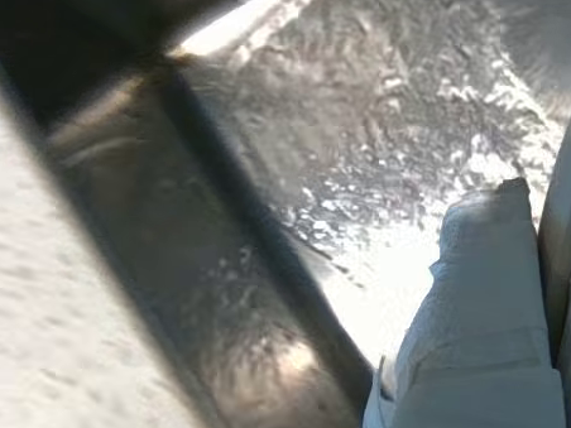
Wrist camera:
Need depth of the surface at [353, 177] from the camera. 43.0 cm
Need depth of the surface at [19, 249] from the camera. 22.3 cm
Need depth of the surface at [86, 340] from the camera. 21.7 cm
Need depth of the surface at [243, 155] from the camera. 43.9 cm
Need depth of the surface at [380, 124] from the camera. 43.0 cm
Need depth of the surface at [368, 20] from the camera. 43.6 cm
